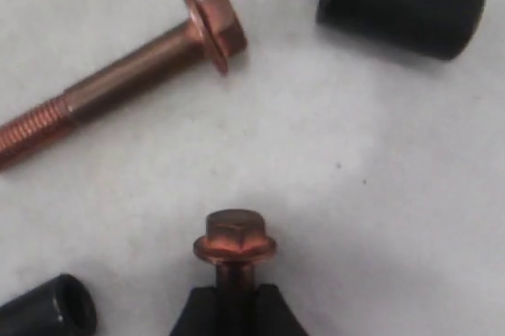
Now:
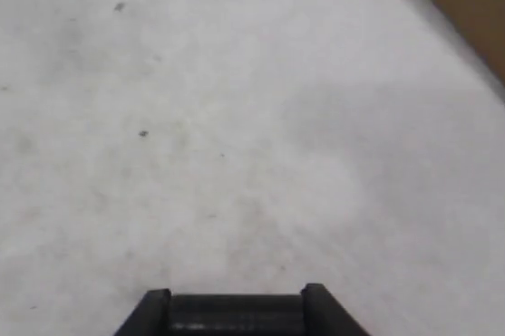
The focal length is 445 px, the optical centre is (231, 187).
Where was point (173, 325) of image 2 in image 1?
on the gripper
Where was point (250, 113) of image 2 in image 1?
out of view
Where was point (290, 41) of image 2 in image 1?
out of view
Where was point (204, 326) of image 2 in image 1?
moved
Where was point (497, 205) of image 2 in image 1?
out of view
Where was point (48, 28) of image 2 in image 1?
out of view
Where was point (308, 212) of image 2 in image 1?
out of view
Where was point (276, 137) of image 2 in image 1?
out of view
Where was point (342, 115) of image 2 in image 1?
out of view
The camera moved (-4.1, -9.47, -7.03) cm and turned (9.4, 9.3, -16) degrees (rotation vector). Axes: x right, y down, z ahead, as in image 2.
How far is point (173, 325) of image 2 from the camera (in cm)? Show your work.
Same point in image 1: it moves with the camera, so can't triangulate
Depth ≈ 10.9 cm
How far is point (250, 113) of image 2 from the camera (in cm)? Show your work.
Same point in image 1: out of view, so can't triangulate
Depth ≈ 17.5 cm
